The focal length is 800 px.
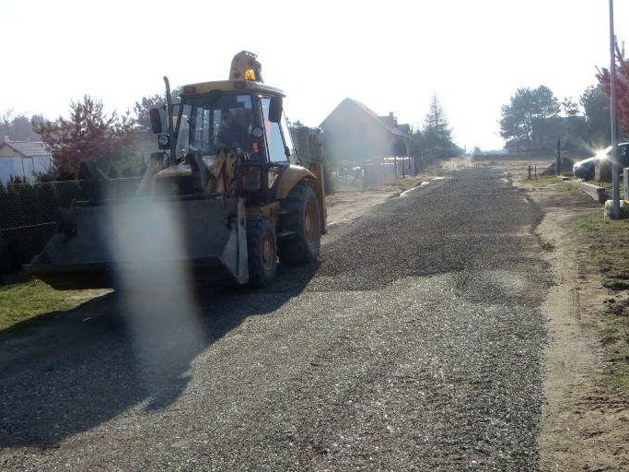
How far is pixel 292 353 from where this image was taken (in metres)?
7.70

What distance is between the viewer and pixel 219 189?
11318 millimetres

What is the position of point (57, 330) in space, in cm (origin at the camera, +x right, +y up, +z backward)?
(-318, -117, -985)

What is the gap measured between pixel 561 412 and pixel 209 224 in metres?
5.92

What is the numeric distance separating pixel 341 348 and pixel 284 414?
6.31 feet

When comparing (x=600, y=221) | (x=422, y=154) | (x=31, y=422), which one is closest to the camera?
(x=31, y=422)

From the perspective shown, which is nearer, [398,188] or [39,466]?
[39,466]

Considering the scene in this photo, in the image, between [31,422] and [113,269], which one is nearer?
[31,422]

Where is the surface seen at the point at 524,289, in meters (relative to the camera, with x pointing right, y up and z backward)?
(2.78, -0.70, -10.55)

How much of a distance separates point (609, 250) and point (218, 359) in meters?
8.69

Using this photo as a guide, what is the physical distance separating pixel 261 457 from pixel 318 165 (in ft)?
35.9

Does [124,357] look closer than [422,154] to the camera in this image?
Yes

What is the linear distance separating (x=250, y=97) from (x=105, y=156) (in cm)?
1930

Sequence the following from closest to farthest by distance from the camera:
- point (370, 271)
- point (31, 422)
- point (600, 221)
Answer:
1. point (31, 422)
2. point (370, 271)
3. point (600, 221)

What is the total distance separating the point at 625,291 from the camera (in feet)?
33.3

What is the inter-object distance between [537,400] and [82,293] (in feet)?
27.4

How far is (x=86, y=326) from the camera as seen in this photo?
992cm

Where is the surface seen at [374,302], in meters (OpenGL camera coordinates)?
(0.76, -0.84, -10.04)

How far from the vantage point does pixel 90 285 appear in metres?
10.7

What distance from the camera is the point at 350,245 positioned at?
53.0ft

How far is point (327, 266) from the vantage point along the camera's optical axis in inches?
530

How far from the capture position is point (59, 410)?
21.0 feet

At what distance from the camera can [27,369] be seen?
7901 millimetres
